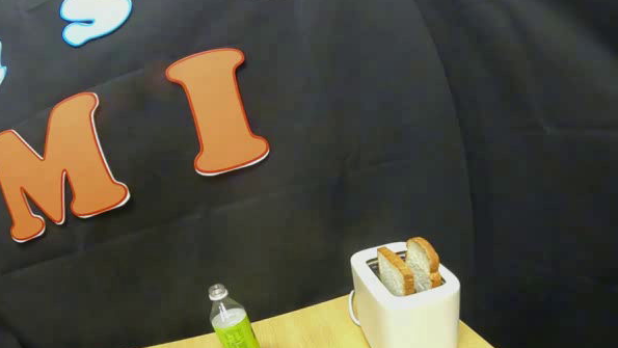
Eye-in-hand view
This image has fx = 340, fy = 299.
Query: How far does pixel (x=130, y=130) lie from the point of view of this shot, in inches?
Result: 25.6in
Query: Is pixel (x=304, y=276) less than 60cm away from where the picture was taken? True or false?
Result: False
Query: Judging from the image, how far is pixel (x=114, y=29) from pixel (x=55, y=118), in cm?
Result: 27.2cm
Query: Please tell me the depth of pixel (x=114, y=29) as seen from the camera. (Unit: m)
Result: 0.623m
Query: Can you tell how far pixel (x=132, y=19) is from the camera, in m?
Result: 0.636m
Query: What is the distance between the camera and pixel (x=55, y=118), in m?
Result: 0.589m
